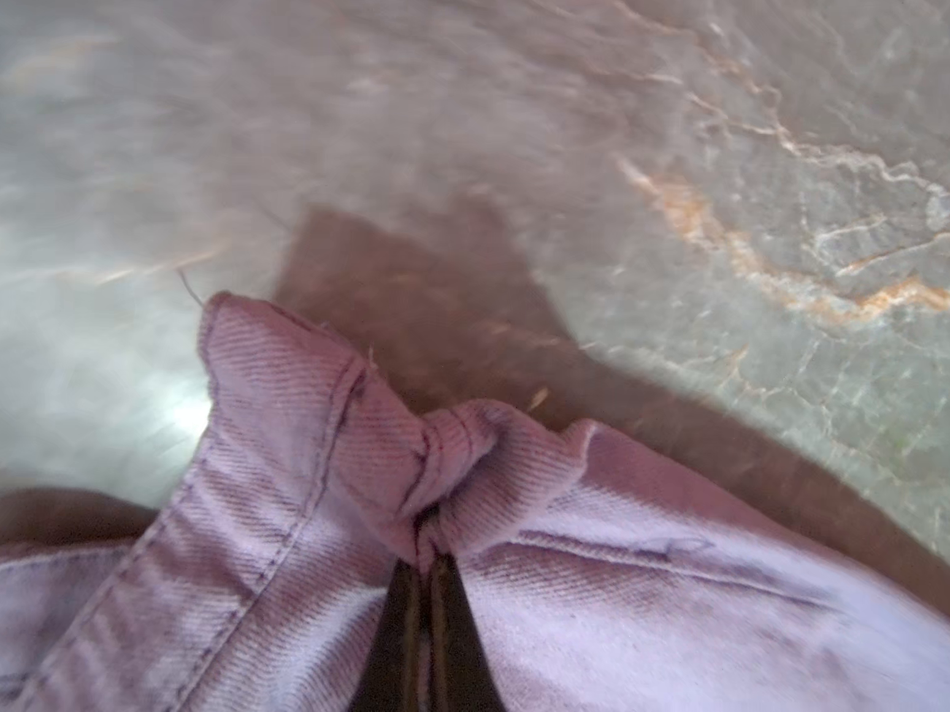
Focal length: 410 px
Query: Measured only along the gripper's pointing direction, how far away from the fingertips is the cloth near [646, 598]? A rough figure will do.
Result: Around 1 cm.
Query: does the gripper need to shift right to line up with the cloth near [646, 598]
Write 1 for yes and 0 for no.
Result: 1
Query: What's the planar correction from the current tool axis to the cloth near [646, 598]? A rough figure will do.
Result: 6 cm to the right; 2 cm down.
